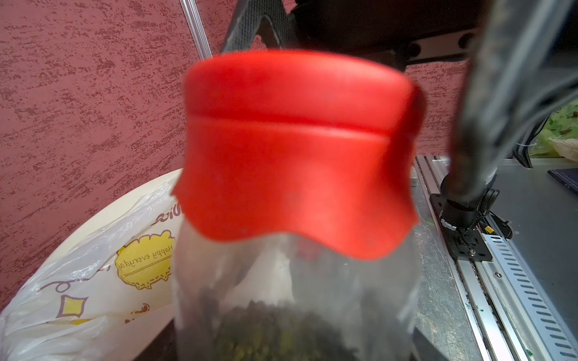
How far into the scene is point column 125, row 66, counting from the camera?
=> Estimated at 50.3 centimeters.
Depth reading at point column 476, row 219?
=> I'd say 43.8 centimeters.
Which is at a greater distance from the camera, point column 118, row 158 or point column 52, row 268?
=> Point column 118, row 158, I'd say.
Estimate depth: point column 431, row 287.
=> Its depth is about 40.9 centimeters.
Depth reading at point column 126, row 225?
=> Looks like 26.1 centimeters.
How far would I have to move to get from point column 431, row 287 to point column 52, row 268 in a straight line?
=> Roughly 57.9 centimeters in a straight line.
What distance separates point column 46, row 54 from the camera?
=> Roughly 37.4 centimeters from the viewpoint.
